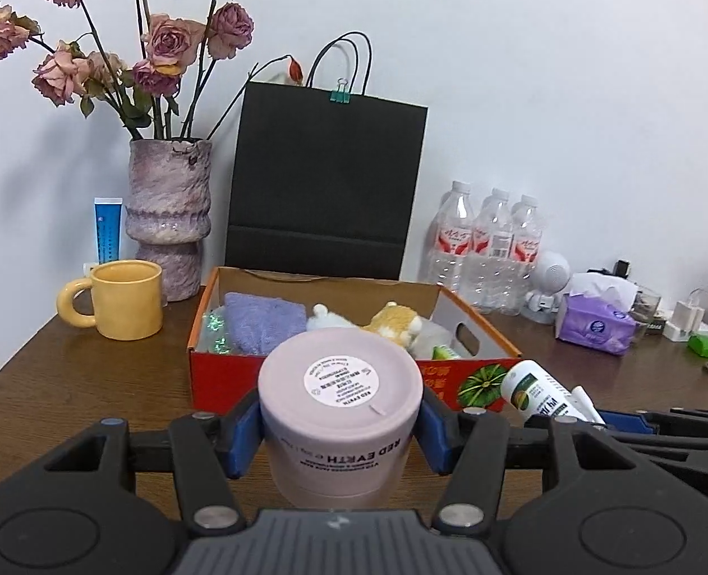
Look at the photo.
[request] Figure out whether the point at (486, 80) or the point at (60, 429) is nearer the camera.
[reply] The point at (60, 429).
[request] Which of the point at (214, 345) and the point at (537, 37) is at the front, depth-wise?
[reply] The point at (214, 345).
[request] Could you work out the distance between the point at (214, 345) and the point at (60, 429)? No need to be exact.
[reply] 185mm.
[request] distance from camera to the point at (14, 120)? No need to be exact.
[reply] 539mm.
